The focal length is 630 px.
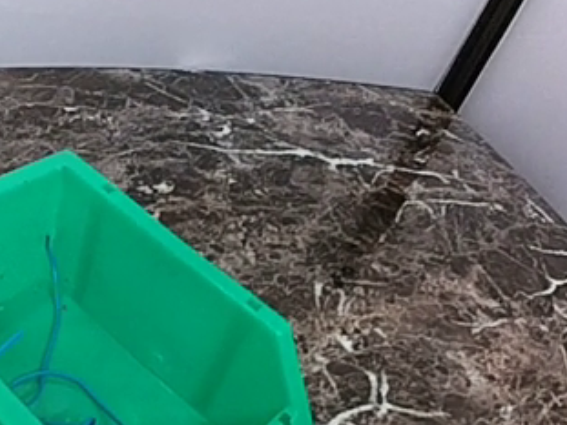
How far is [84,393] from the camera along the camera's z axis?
28.2cm

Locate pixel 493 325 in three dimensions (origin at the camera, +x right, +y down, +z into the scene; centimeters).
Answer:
(15.8, 8.3, 44.7)

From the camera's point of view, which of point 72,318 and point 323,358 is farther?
point 323,358

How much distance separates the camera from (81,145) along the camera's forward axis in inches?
17.20

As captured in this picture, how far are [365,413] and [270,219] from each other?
162 millimetres

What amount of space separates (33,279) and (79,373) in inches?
2.42

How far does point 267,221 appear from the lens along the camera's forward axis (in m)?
0.444

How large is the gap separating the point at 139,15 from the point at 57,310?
0.340 meters

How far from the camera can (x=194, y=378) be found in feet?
0.950

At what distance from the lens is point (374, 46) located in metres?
0.736

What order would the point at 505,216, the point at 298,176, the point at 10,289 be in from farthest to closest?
the point at 505,216
the point at 298,176
the point at 10,289

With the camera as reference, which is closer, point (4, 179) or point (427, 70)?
point (4, 179)

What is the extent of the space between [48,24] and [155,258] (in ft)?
1.115

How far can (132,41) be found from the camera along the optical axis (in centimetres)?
57.2

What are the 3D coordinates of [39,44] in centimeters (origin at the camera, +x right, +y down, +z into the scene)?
(-21.8, -15.4, 52.2)

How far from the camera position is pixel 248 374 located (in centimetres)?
26.9

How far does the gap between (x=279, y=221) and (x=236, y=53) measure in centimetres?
26.7

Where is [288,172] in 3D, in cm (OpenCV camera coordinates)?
(0.4, -3.2, 50.7)

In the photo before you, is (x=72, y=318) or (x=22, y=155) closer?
(x=72, y=318)

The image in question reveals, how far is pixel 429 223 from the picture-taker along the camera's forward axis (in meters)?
0.525

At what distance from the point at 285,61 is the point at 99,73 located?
23.3cm

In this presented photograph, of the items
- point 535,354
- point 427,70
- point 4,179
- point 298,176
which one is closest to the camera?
point 4,179

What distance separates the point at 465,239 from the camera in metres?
0.529
